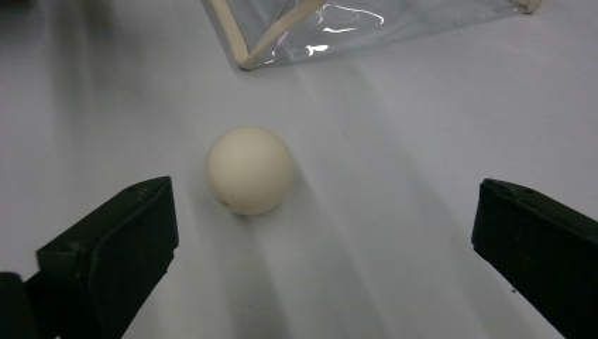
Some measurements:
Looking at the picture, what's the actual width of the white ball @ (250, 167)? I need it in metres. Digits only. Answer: 0.037
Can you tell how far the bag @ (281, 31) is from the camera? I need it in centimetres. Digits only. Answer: 18.0
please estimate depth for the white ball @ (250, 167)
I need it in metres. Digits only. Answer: 0.122
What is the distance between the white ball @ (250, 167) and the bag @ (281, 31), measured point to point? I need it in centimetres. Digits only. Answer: 9.9
